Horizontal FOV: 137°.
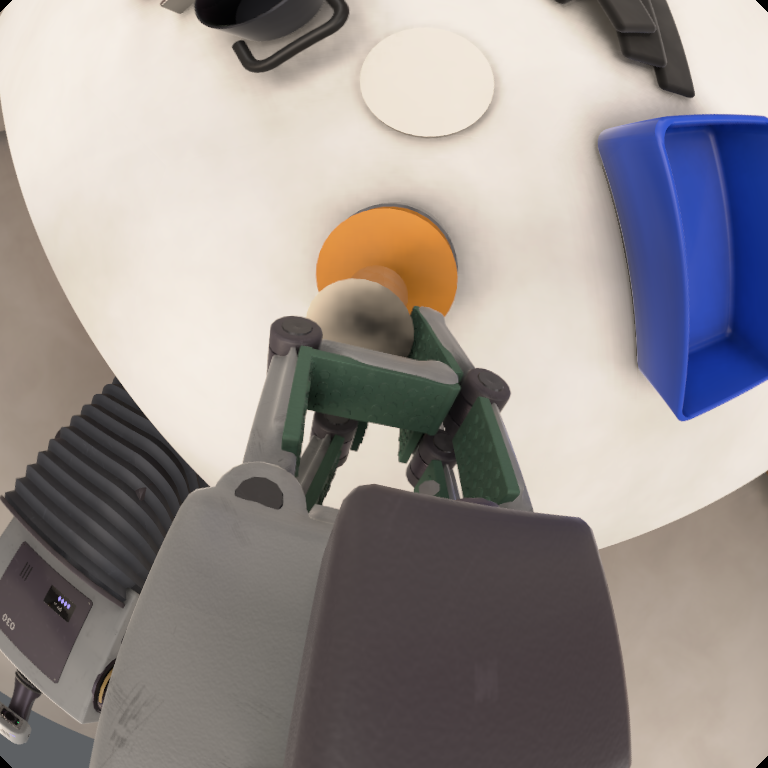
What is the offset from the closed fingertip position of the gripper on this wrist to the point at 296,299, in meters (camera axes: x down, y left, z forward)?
(-0.066, 0.081, 0.124)

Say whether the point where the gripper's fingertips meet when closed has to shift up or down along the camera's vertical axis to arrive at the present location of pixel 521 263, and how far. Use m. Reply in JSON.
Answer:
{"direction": "up", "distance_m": 0.085}

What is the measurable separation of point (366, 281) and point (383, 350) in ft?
0.094

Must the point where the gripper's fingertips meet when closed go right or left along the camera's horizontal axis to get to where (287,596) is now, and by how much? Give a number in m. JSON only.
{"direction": "left", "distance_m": 0.019}

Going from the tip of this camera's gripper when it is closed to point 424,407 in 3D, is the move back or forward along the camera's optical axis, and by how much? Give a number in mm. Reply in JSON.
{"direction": "back", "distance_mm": 41}

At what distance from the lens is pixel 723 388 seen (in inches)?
6.49

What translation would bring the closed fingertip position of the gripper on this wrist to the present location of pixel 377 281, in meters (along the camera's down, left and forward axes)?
(-0.037, 0.009, -0.006)

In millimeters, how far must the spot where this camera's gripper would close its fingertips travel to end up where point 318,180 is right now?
168

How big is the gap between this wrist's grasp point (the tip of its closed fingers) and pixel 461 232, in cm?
13.7

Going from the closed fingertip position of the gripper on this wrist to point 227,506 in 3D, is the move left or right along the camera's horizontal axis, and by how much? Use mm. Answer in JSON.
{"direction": "left", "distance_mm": 30}

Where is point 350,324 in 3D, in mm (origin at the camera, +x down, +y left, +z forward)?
(-23, 13, 122)

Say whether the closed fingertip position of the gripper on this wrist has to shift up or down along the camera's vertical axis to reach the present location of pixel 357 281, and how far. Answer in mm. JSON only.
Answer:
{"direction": "up", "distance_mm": 31}

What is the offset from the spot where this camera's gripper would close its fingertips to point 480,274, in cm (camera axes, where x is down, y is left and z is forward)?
(-7.7, -6.6, 9.1)

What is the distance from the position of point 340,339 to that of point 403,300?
0.116 feet

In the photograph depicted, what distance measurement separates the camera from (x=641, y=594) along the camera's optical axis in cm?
85.7

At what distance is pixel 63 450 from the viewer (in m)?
0.366

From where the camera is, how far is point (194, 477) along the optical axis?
1.864 ft

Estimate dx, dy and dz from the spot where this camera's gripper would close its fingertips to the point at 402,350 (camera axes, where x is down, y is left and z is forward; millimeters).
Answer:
(-7, -1, -11)

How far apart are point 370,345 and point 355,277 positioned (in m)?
0.035

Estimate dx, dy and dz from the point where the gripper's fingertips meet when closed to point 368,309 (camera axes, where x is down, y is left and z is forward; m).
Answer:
(-0.022, 0.012, -0.018)
